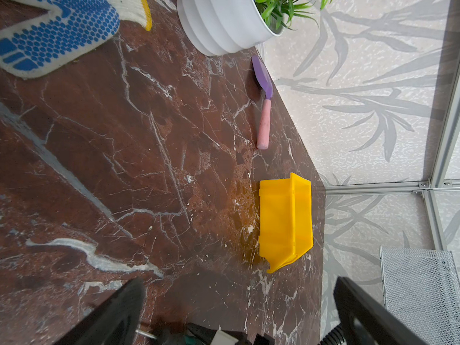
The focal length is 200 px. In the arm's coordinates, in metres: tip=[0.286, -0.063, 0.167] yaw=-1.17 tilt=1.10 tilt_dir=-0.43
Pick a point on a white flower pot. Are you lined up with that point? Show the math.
White flower pot: pixel (224, 26)
Where the gripper would land if lowered vertically: (98, 252)
Error right in the image: about 0.085 m
Error up in the image: about 0.254 m
Image right, in the arm's axes = (cos(yaw), sin(yaw)) = (cos(-1.17), sin(-1.17)) = (0.390, -0.921)
Image up, in the arm's axes = (-sin(yaw), cos(yaw)) = (0.921, 0.390)
Move = error right * image right + error up * image up = 0.085 * (0.390, -0.921) + 0.254 * (0.921, 0.390) = (0.267, 0.021) m
New position = tip + move = (0.286, -0.063) + (0.267, 0.021) = (0.553, -0.042) m
Distance to move = sqrt(0.267^2 + 0.021^2) = 0.268 m
Lined up (within 0.02 m)? 0.268 >= 0.02, so no
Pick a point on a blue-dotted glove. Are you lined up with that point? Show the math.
Blue-dotted glove: pixel (36, 46)
Where the gripper would land if lowered vertically: (98, 252)
Error right in the image: about -0.063 m
Error up in the image: about 0.155 m
Image right, in the arm's axes = (cos(yaw), sin(yaw)) = (cos(-1.17), sin(-1.17)) = (0.390, -0.921)
Image up, in the arm's axes = (-sin(yaw), cos(yaw)) = (0.921, 0.390)
Move = error right * image right + error up * image up = -0.063 * (0.390, -0.921) + 0.155 * (0.921, 0.390) = (0.118, 0.118) m
New position = tip + move = (0.286, -0.063) + (0.118, 0.118) = (0.404, 0.055) m
Distance to move = sqrt(0.118^2 + 0.118^2) = 0.167 m
Lined up (within 0.02 m)? 0.167 >= 0.02, so no
